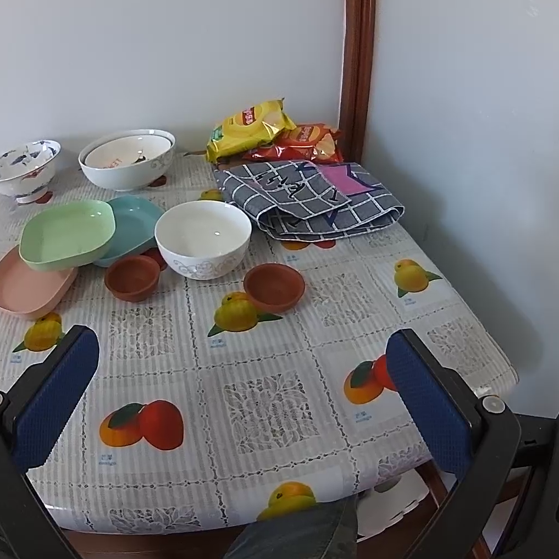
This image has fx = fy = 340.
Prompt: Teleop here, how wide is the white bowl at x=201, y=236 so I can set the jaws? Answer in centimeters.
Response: Looks like 11.8 centimeters.

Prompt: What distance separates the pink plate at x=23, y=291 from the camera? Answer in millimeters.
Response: Roughly 402 millimeters.

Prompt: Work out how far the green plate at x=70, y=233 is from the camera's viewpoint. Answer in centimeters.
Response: Roughly 45.8 centimeters.

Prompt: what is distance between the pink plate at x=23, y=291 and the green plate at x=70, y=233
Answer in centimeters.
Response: Approximately 11.1 centimeters.

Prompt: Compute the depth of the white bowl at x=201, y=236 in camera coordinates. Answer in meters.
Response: It's 0.473 meters away.

